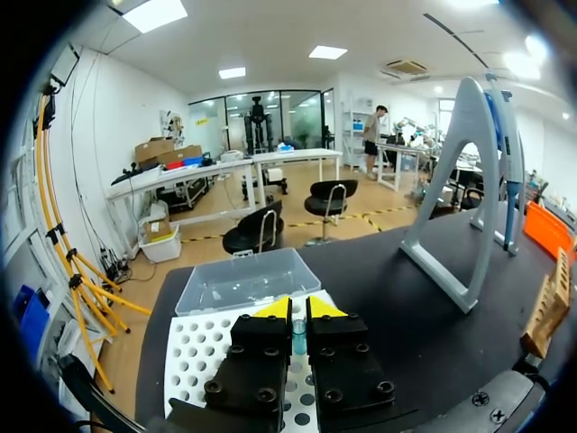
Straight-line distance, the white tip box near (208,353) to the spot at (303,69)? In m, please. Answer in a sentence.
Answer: The distance separating the white tip box near (208,353) and the spot at (303,69) is roughly 5.075 m.
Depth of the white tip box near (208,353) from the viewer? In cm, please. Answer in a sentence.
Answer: Looking through the camera, the white tip box near (208,353) is about 9.4 cm away.
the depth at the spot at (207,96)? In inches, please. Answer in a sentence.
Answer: The z-distance from the camera to the spot at (207,96) is 162.6 in.
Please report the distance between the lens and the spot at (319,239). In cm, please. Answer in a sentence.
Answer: From the viewpoint of this photo, the spot at (319,239) is 172.4 cm away.
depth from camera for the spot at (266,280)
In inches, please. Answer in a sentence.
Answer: Looking through the camera, the spot at (266,280) is about 9.1 in away.
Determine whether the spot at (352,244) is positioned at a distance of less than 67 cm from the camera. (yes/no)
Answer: Yes
